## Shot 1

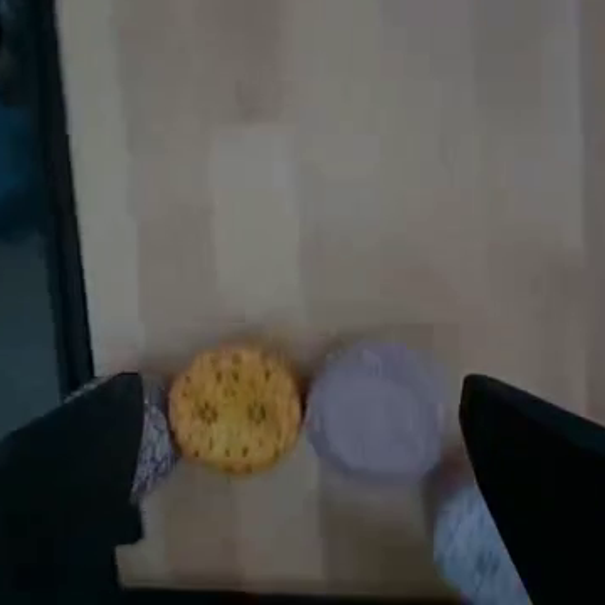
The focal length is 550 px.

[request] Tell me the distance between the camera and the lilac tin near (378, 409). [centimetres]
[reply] 22.9 centimeters
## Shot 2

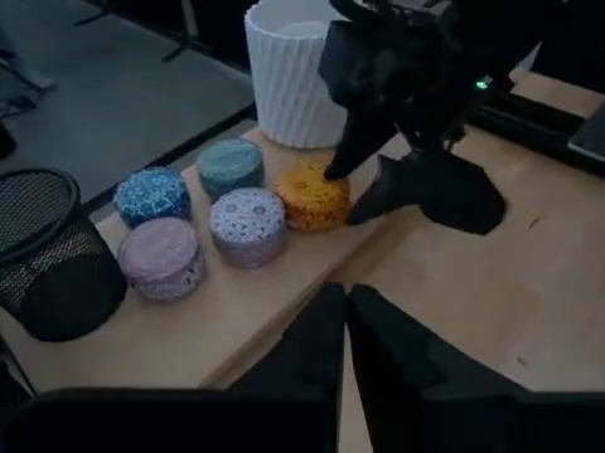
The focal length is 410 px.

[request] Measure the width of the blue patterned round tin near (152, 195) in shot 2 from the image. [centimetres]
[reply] 6.4 centimeters
